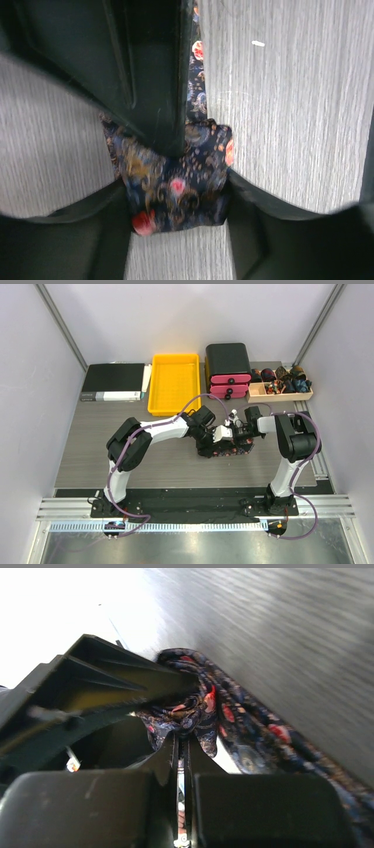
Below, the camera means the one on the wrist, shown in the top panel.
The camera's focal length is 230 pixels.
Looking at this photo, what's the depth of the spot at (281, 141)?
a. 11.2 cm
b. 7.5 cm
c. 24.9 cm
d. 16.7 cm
d. 16.7 cm

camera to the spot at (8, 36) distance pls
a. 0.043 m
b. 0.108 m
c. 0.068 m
c. 0.068 m

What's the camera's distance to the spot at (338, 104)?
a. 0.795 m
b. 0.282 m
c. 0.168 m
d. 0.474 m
c. 0.168 m

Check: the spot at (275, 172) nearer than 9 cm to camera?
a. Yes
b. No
b. No

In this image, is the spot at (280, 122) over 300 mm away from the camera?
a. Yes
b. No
b. No

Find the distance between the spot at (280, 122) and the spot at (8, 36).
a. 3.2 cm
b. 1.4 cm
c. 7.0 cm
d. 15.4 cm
d. 15.4 cm

